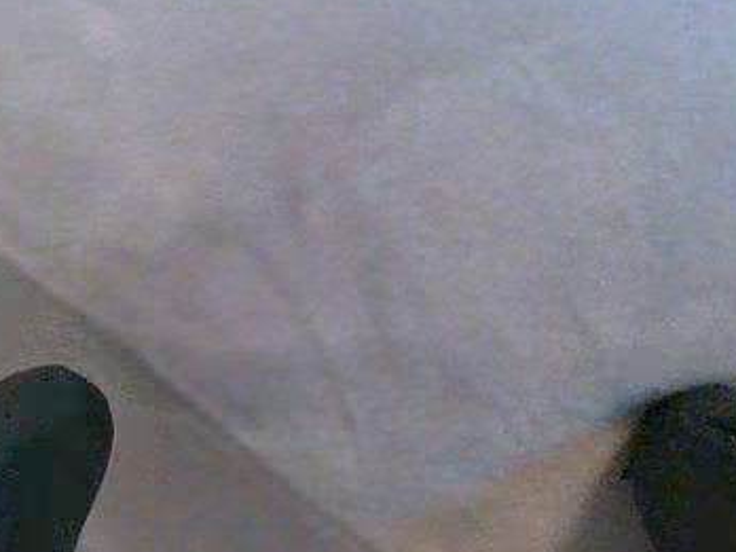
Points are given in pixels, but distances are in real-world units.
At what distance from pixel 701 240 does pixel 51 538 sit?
0.07m

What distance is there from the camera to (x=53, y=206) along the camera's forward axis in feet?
0.36

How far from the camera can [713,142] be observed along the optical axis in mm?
100

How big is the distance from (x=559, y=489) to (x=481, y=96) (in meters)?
0.04

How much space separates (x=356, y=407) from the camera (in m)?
0.10

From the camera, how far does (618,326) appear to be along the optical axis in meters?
0.10

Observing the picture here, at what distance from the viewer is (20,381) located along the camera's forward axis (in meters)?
0.09

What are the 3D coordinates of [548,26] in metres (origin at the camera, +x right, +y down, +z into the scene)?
(0.020, -0.028, 0.104)

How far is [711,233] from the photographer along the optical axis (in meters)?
0.10

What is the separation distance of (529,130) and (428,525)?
0.153ft

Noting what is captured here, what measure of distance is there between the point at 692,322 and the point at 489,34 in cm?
3.9

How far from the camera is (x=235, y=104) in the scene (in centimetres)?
10.5

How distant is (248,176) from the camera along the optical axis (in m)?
0.10

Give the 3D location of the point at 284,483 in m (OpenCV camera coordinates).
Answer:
(-0.010, 0.025, 0.102)

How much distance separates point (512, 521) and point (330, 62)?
58 millimetres

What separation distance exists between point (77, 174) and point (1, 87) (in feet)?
0.06

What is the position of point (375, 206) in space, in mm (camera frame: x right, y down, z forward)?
(1, -8, 99)

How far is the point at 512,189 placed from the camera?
0.10m
